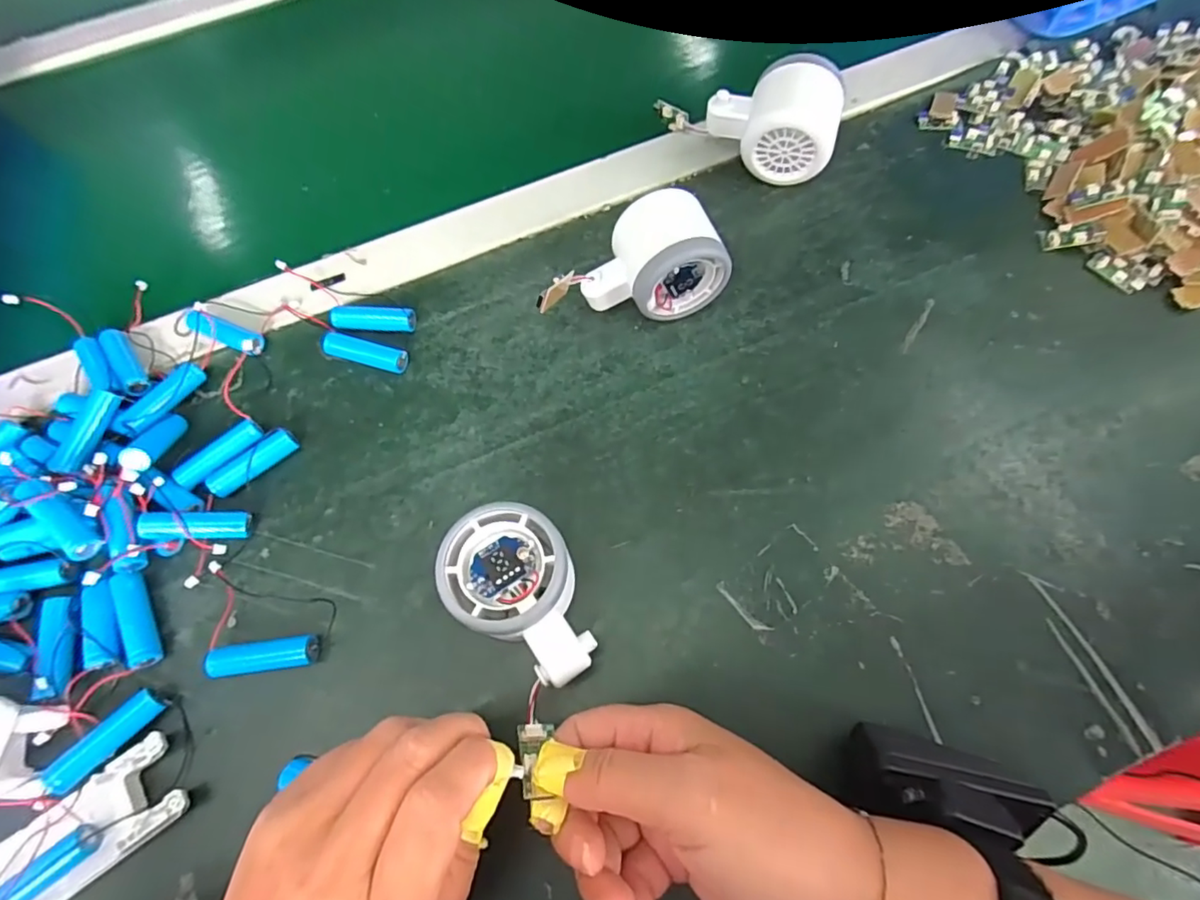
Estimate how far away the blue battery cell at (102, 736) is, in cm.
27.0
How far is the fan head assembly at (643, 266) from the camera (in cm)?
34.3
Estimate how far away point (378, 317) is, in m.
0.353
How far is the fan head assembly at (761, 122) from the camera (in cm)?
38.4
